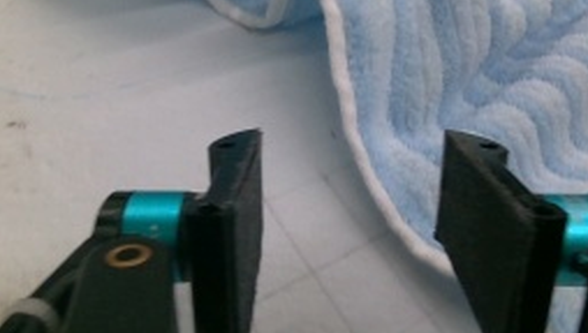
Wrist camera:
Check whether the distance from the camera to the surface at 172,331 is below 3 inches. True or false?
true
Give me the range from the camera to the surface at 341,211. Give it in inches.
5.5
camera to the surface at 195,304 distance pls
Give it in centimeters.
7.6
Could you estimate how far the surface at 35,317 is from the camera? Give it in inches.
2.5
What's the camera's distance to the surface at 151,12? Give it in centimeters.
18.3
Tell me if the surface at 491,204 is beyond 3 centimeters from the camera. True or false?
true
